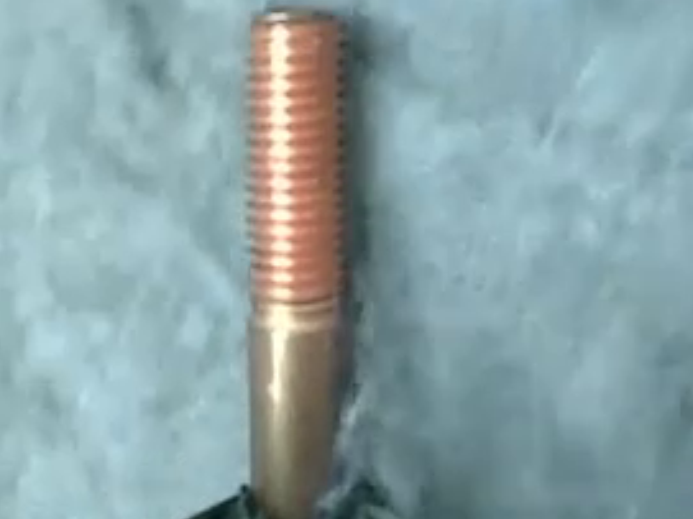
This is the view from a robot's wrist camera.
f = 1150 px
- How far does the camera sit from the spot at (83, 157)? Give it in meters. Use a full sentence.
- In this image, the depth of the spot at (83, 157) is roughly 0.115 m.
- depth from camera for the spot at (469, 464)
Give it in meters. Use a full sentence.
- The camera is separated from the spot at (469, 464) by 0.128 m.
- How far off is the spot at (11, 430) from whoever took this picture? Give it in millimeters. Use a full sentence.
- Measured from the camera, the spot at (11, 430) is 127 mm away.
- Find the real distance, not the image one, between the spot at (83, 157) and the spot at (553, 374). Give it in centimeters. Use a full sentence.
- Between the spot at (83, 157) and the spot at (553, 374), the distance is 5.4 cm.
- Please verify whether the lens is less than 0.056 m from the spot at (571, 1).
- Nope.
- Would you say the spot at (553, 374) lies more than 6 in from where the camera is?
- Nope.
